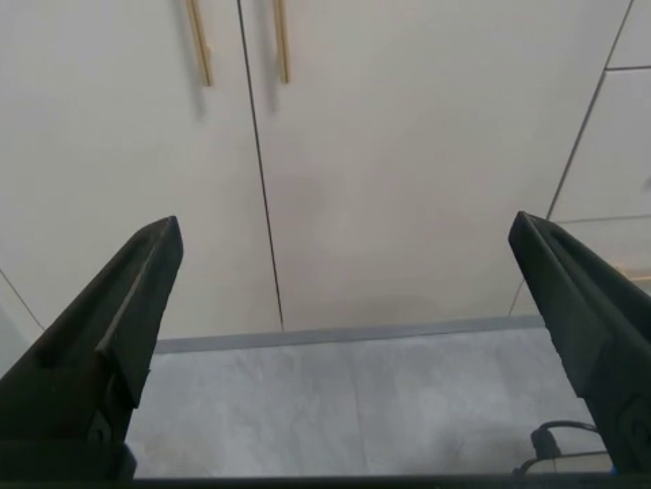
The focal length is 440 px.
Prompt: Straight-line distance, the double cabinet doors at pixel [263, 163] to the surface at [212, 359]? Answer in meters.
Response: 0.447 m

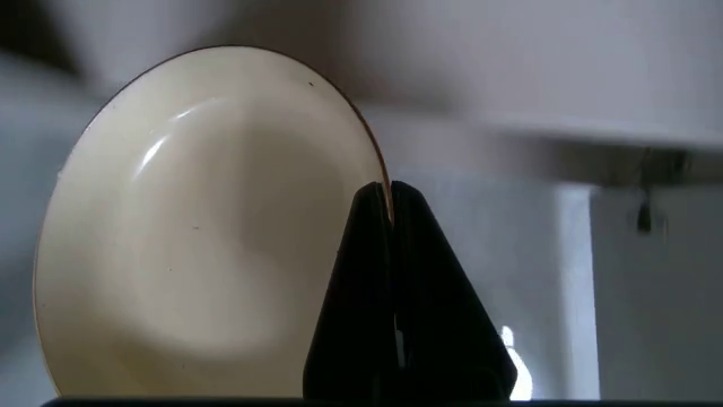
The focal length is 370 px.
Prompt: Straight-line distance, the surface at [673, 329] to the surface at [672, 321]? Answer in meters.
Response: 0.007 m

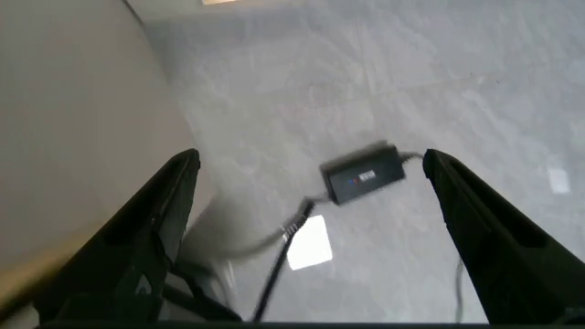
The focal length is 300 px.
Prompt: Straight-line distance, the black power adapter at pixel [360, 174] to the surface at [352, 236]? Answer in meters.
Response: 0.182 m

